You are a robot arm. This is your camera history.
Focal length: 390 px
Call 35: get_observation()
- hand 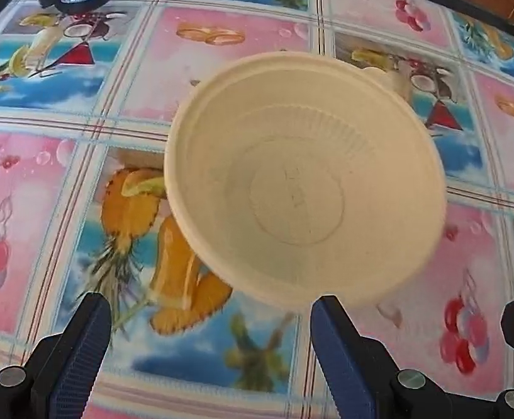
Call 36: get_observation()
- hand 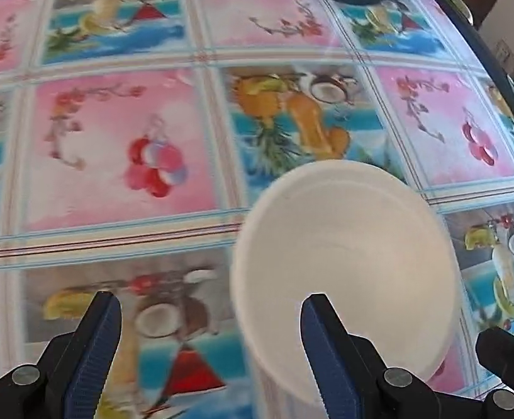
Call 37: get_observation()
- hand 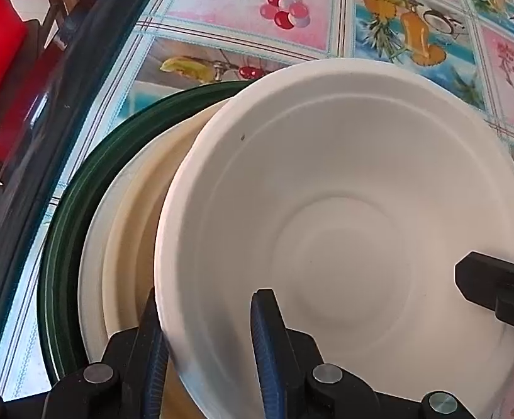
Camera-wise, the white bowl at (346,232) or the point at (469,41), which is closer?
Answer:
The white bowl at (346,232) is nearer the lens.
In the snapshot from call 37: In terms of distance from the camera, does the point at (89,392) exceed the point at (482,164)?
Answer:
Nope
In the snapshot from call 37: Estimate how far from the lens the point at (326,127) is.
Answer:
It's 129mm away.
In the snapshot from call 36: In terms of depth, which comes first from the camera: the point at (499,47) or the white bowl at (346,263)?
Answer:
The white bowl at (346,263), I think.
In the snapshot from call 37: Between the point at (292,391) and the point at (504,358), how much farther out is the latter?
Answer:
The point at (504,358) is 33mm farther back.
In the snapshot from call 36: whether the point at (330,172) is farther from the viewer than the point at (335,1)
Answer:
Nope
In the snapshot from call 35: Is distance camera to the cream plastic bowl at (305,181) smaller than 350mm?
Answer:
Yep
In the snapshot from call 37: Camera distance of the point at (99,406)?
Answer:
67mm, roughly.
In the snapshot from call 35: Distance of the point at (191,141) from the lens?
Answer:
182mm or so.
